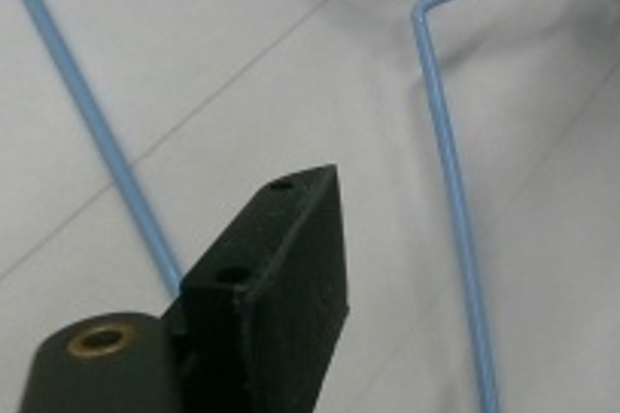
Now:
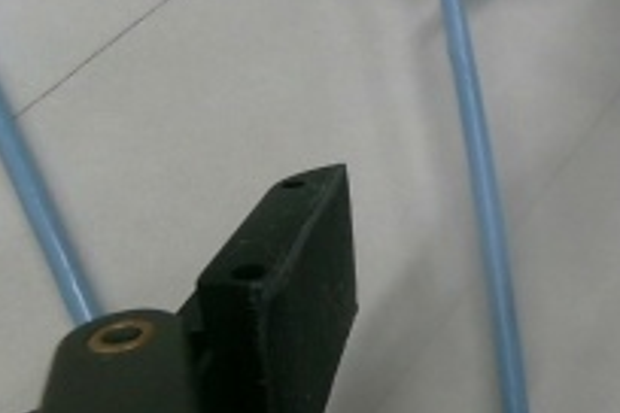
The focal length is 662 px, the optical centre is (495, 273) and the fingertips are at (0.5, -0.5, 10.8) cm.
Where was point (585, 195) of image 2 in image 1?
[538, 209]
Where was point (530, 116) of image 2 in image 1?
[494, 151]
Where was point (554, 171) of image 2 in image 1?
[514, 191]
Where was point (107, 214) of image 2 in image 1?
[195, 234]
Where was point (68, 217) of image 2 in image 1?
[170, 240]
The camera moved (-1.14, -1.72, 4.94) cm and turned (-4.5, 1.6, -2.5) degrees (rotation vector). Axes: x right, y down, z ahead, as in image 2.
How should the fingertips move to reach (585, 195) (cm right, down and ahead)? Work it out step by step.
Same point in image 1: (538, 209)
Lens distortion: small
Corrected for the turn = (538, 209) rotated by (4.5, -1.6, 2.5) degrees = (524, 158)
Shift in x = 524 - 585 = -61 px
Pixels from centre = 524 - 495 = 29 px
Depth = (focal length * move right - pixels from centre * move ahead) / shift = (662 * (-1.14) - 29 * 4.94) / (-61) = (-754.68 - 143.26) / (-61) = -897.94 / (-61) = 14.7 cm
Right of the camera = (x - centre x) * depth / focal length = (585 - 495) * 14.7 / 662 = 2.0 cm
Down from the camera = (y - centre y) * depth / focal length = (195 - 273) * 14.7 / 662 = -1.7 cm
Offset = (right, down, depth) - fingertips = (2.0, -1.7, 14.7) - (0.5, -0.5, 10.8) = (1.5, -1.2, 3.9) cm
Is that point where the fingertips would close? no
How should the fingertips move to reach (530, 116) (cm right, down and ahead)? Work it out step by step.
Same point in image 1: (494, 151)
Lens distortion: small
Corrected for the turn = (494, 151) rotated by (4.5, -1.6, 2.5) degrees = (482, 96)
Shift in x = 482 - 530 = -48 px
Pixels from centre = 482 - 495 = -13 px
Depth = (focal length * move right - pixels from centre * move ahead) / shift = (662 * (-1.14) - (-13) * 4.94) / (-48) = (-754.68 - (-64.22)) / (-48) = -690.46 / (-48) = 14.4 cm
Right of the camera = (x - centre x) * depth / focal length = (530 - 495) * 14.4 / 662 = 0.8 cm
Down from the camera = (y - centre y) * depth / focal length = (116 - 273) * 14.4 / 662 = -3.4 cm
Offset = (right, down, depth) - fingertips = (0.8, -3.4, 14.4) - (0.5, -0.5, 10.8) = (0.3, -2.9, 3.6) cm
Is that point where the fingertips would close? no
